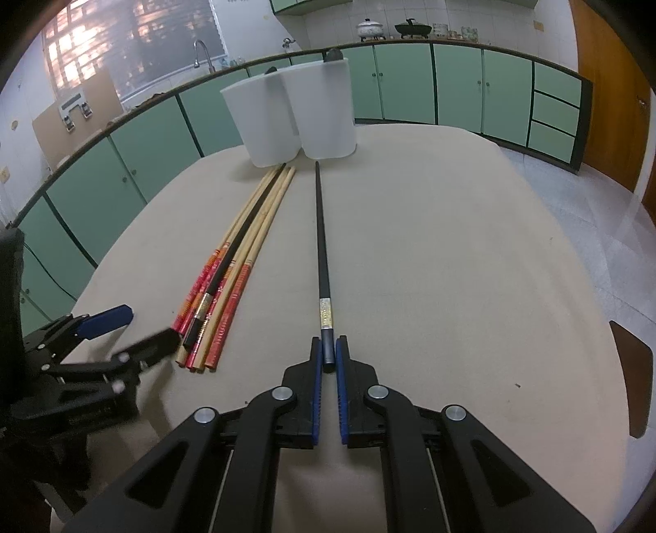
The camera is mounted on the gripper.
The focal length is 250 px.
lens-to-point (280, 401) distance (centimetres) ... 7
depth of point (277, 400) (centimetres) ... 7
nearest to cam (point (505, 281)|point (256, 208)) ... point (505, 281)
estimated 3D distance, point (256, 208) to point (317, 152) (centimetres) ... 11
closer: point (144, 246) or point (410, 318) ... point (410, 318)
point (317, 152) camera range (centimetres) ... 28
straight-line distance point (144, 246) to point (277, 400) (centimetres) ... 29
